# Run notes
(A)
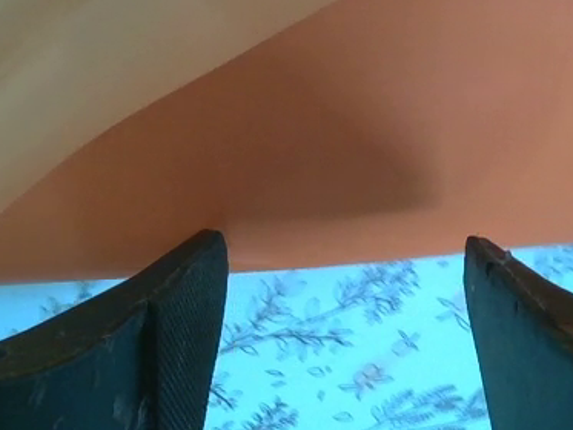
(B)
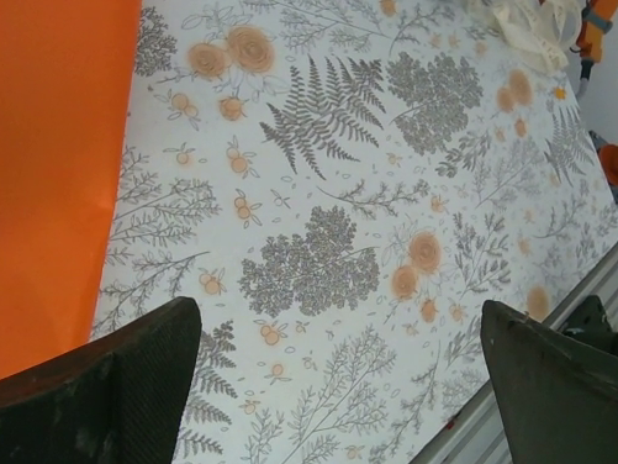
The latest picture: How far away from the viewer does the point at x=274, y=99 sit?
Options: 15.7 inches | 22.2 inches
15.7 inches
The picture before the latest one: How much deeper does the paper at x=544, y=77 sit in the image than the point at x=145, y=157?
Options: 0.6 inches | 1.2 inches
1.2 inches
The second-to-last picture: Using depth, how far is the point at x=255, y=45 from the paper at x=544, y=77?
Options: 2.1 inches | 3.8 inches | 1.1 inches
3.8 inches
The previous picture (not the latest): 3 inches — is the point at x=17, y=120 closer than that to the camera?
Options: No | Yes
No
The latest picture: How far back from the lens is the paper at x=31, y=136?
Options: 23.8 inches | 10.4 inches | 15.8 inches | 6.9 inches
10.4 inches
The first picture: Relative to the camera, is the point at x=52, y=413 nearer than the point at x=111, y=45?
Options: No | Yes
Yes
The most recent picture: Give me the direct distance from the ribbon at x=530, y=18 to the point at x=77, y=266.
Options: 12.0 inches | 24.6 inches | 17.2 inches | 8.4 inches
24.6 inches
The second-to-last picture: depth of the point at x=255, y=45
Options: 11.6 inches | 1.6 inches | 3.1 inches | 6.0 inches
6.0 inches
